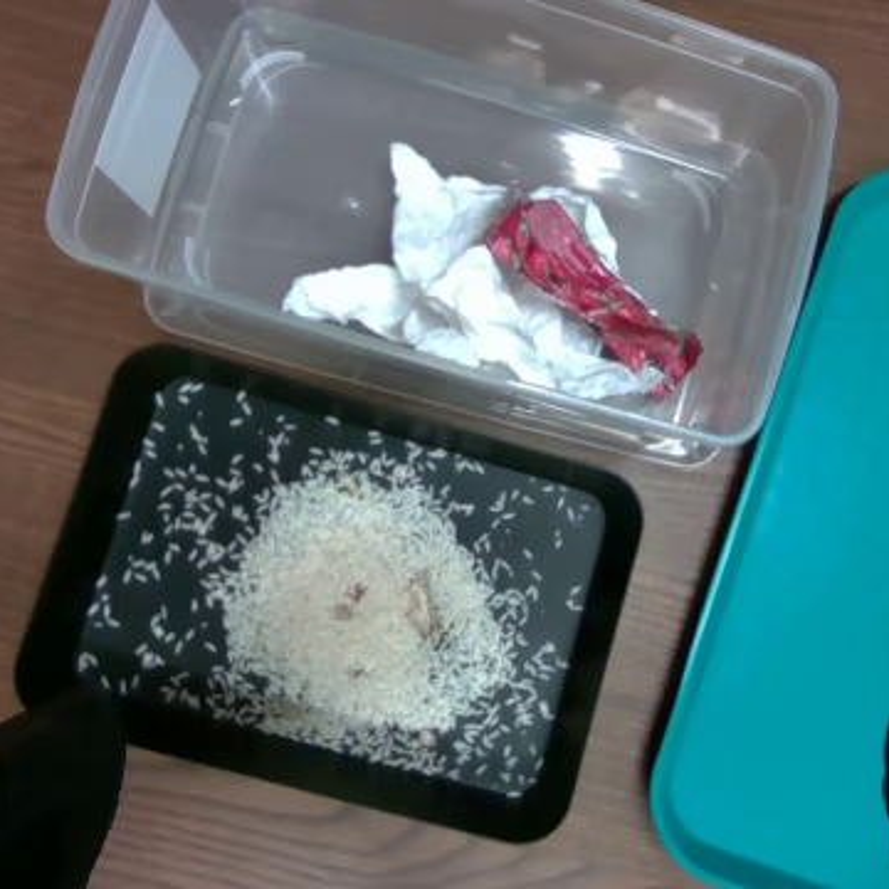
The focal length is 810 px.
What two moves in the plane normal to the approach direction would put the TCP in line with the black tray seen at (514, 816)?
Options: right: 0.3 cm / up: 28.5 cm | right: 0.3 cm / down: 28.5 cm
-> right: 0.3 cm / down: 28.5 cm
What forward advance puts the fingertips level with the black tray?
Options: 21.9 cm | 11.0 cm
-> 21.9 cm
